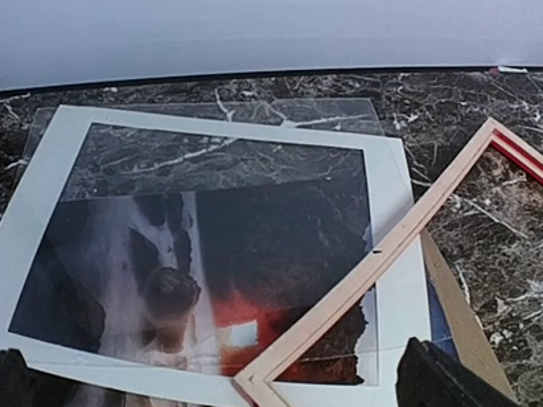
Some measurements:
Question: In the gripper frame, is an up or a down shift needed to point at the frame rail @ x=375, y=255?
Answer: Down.

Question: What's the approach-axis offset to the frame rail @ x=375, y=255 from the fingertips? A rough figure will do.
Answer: Approximately 23 cm.

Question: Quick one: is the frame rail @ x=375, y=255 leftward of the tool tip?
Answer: No.

